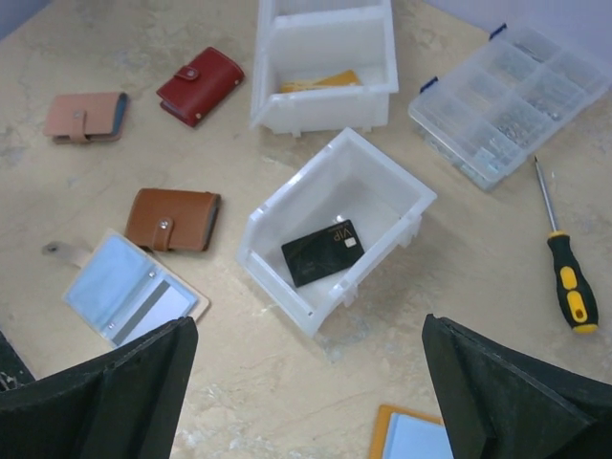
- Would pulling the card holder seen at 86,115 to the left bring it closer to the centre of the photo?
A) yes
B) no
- B
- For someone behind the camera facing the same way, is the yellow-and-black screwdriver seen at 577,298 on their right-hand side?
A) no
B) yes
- B
